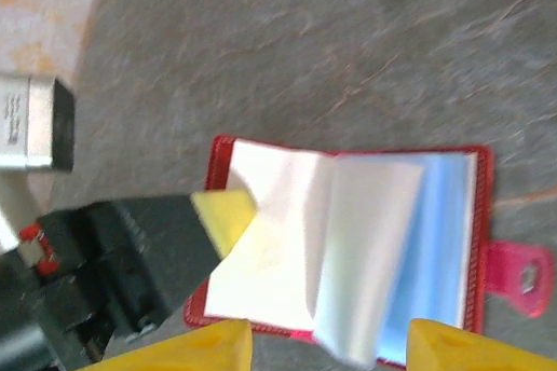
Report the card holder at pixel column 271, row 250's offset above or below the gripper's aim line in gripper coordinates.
6.7 cm down
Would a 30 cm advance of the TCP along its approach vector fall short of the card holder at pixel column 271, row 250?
no
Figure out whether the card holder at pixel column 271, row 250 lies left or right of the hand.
left
